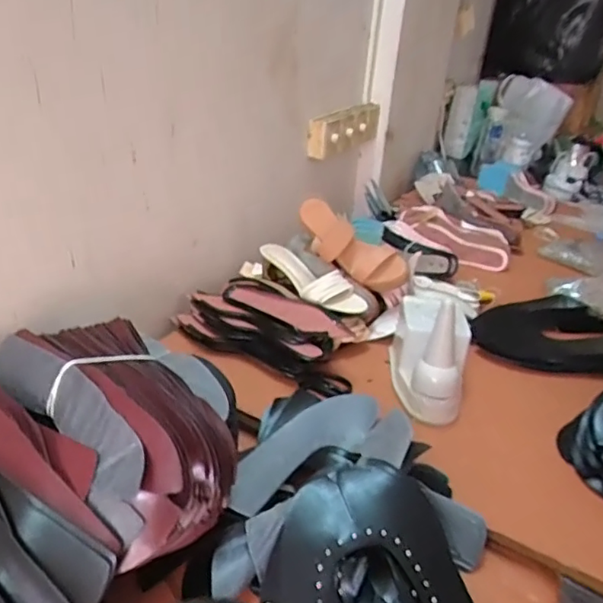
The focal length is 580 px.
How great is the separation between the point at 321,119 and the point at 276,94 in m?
0.17

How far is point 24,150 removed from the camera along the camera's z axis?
68.2 cm

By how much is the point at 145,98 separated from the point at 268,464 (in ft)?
1.77

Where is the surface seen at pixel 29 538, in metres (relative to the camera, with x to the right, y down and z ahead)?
(-0.231, 0.201, 0.494)

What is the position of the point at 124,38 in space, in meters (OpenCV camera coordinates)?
(-0.234, -0.348, 0.770)

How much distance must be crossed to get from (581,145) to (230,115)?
1.73m

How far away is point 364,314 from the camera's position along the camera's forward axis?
1.02 m

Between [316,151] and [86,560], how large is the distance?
3.424 ft

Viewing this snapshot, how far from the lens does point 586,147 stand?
87.98 inches

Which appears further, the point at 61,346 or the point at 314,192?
the point at 314,192

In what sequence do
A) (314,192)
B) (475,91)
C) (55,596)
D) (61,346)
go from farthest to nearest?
(475,91), (314,192), (61,346), (55,596)

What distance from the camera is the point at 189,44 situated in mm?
892

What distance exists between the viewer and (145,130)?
0.86 m

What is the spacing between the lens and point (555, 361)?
100.6 centimetres

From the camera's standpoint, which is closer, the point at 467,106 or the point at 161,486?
the point at 161,486

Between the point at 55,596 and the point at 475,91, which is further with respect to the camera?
the point at 475,91

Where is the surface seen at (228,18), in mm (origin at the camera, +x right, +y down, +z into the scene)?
(-123, -473, 974)

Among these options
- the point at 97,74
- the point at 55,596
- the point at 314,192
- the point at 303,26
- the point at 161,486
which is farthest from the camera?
the point at 314,192

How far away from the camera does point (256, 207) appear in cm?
121.8

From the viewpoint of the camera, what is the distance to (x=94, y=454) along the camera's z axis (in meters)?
0.54

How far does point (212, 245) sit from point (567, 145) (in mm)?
1756

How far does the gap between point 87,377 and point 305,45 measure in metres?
0.91

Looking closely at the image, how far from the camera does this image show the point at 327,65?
4.321ft
